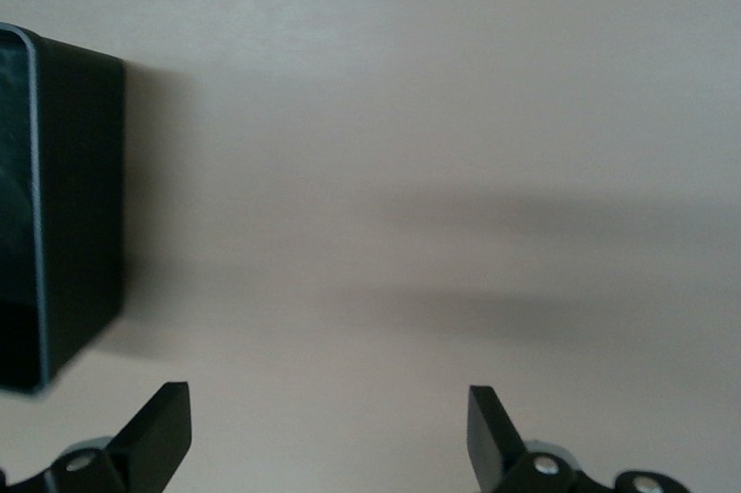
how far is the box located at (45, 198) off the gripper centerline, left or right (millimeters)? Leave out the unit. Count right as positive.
-183
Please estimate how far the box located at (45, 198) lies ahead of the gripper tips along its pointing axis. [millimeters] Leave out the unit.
131
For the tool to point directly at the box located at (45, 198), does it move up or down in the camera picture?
up
